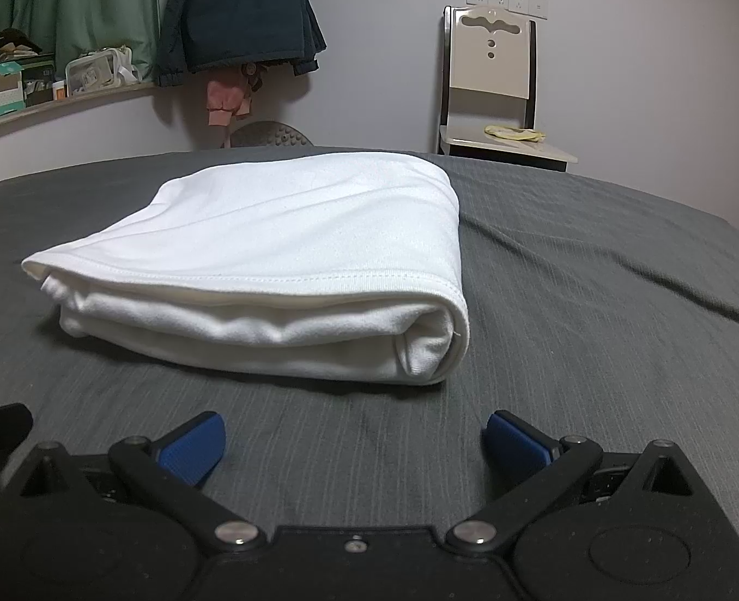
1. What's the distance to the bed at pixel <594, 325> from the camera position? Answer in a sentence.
Seen from the camera, the bed at pixel <594, 325> lies at a depth of 21.2 centimeters.
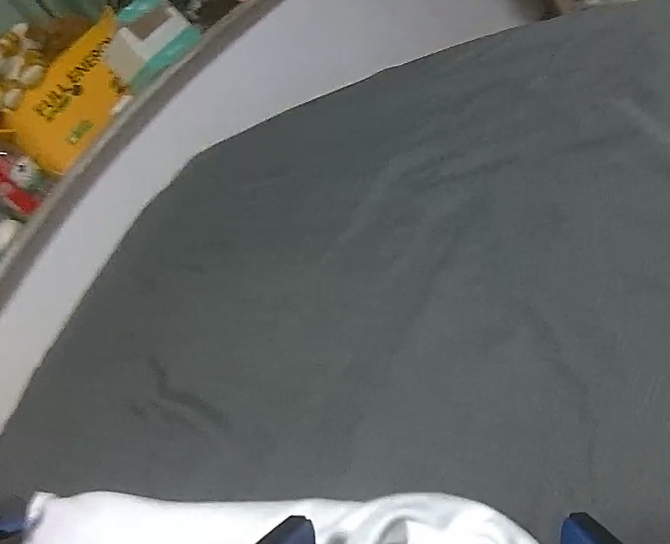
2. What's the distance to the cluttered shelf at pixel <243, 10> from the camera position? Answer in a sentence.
Seen from the camera, the cluttered shelf at pixel <243, 10> lies at a depth of 104.9 centimeters.
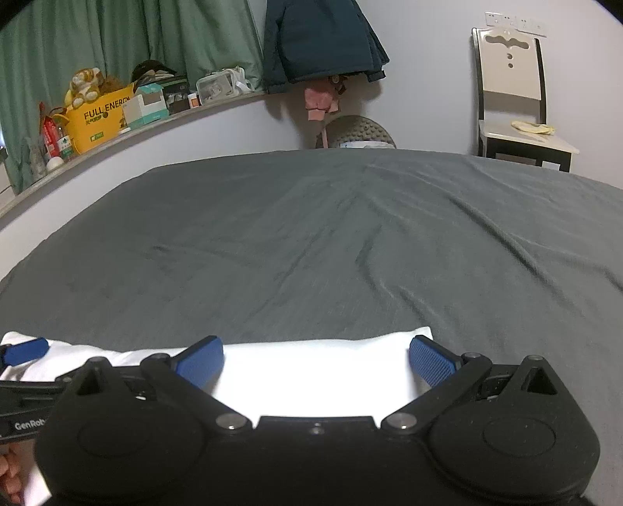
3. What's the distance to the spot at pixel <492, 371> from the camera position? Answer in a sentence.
Seen from the camera, the spot at pixel <492, 371> lies at a depth of 7.8 centimeters.
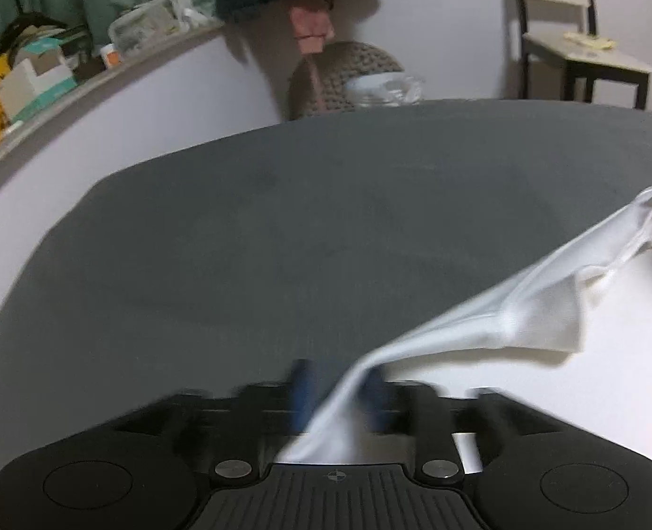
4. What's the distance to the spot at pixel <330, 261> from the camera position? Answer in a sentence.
Seen from the camera, the spot at pixel <330, 261> lies at a depth of 20.6 centimeters.
